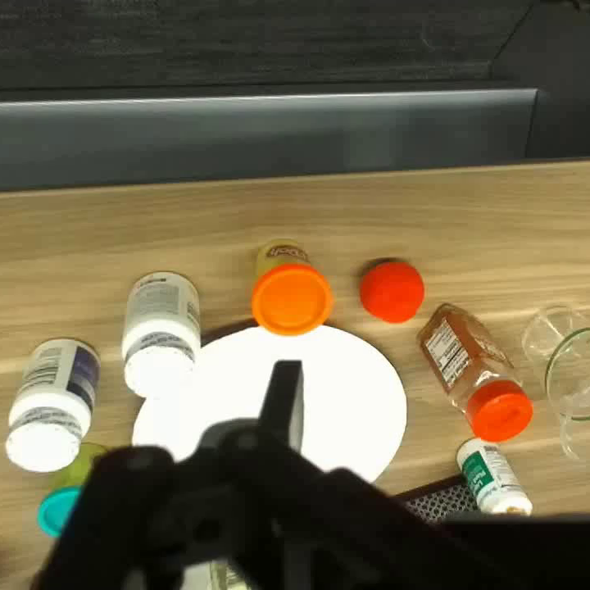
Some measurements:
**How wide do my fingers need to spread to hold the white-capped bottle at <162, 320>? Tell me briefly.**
Just about 4.3 cm.

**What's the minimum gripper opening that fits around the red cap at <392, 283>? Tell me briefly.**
About 4.5 cm, judging by the image.

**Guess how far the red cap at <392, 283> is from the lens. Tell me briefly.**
Roughly 41.1 cm from the viewpoint.

